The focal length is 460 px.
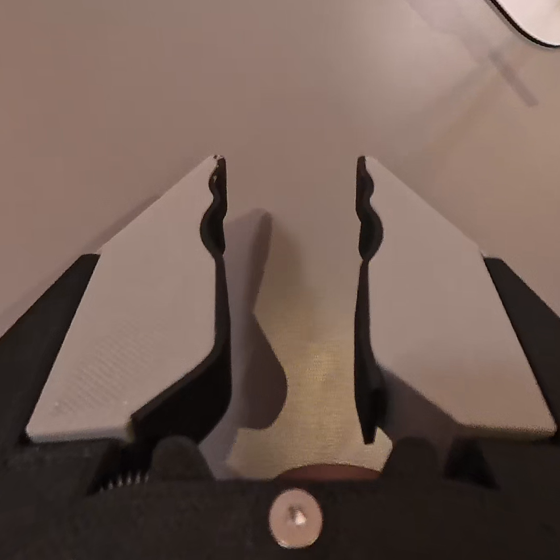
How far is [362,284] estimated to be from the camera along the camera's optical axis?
0.09 m

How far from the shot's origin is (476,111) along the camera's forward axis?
240 millimetres

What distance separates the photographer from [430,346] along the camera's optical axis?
0.08 metres

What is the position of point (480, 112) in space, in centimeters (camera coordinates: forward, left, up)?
(24.1, -11.3, 9.5)

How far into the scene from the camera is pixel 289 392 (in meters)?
0.18

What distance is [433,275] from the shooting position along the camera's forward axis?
0.09 metres

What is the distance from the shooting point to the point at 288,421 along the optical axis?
174mm

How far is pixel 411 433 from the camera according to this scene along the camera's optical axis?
73mm

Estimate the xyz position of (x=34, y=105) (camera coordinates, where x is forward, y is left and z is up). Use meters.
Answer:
(0.173, 0.096, 0.069)

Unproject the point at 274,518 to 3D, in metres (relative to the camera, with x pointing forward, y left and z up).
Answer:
(0.056, 0.000, -0.025)

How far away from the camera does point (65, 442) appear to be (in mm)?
67

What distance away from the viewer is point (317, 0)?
228 millimetres
